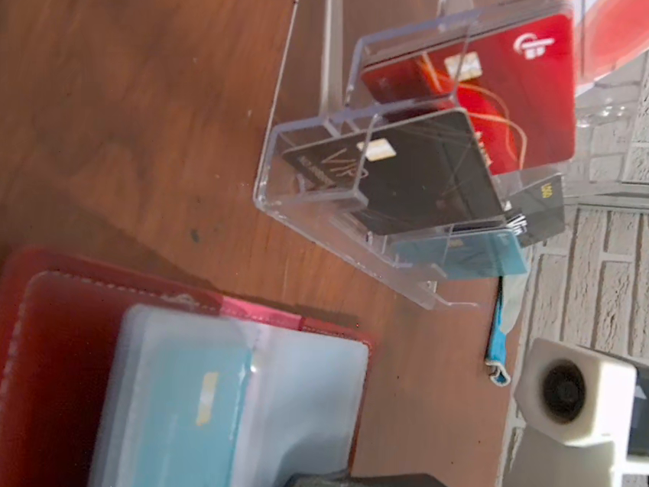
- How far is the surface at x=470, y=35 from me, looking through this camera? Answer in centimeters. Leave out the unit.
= 13.4
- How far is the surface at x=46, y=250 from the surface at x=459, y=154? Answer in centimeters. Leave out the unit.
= 11.4
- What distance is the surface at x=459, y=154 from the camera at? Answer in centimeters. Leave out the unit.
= 15.8
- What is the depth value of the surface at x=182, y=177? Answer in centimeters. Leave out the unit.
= 12.7
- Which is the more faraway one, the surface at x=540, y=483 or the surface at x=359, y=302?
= surface at x=359, y=302
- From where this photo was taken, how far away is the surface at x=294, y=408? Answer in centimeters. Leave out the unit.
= 17.1
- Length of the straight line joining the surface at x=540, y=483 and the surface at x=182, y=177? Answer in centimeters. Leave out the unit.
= 15.9
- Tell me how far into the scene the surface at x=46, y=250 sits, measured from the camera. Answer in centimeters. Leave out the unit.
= 9.9
